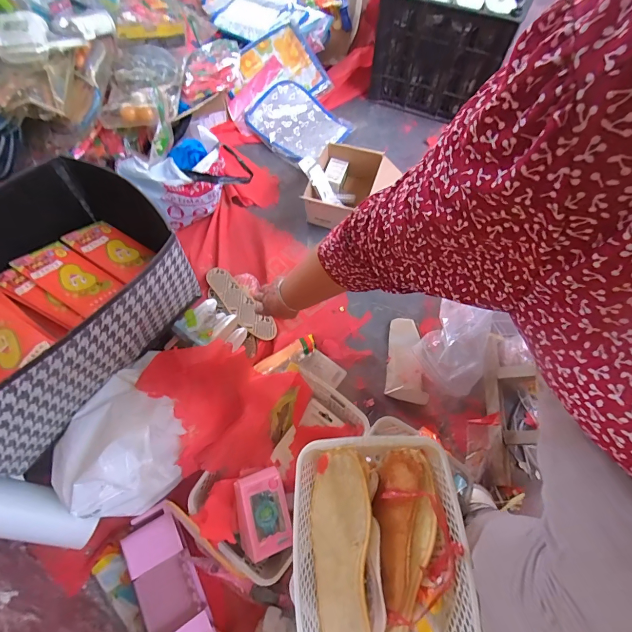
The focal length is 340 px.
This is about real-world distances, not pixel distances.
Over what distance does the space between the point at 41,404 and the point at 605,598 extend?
604 mm

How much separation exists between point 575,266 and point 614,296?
0.03m

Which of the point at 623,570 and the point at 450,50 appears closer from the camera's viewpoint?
the point at 623,570

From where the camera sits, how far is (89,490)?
1.569 ft

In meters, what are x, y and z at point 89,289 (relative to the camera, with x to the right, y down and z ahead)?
(-0.391, -0.046, 0.589)

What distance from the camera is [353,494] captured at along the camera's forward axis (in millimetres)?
453

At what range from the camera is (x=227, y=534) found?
51.1cm

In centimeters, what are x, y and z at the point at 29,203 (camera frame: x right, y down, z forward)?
(-49.5, -19.5, 59.0)

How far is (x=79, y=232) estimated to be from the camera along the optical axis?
66.5cm

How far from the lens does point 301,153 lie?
0.98 metres

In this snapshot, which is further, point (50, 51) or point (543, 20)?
point (50, 51)

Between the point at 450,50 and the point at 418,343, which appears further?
the point at 450,50

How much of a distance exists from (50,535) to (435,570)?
23.06 inches

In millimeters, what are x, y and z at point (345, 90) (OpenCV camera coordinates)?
(93, -701, 1060)

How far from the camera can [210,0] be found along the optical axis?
3.486 ft

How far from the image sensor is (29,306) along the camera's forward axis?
56.7 centimetres

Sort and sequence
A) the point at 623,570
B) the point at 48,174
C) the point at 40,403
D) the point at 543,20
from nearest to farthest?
the point at 543,20 < the point at 623,570 < the point at 40,403 < the point at 48,174

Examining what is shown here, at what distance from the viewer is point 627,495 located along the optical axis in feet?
0.80

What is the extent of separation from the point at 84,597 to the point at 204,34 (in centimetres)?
139.4

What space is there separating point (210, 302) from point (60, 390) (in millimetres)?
292

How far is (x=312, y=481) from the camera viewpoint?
0.48 metres

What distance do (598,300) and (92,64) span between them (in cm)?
120.3

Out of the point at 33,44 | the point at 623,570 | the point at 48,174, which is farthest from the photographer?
the point at 33,44
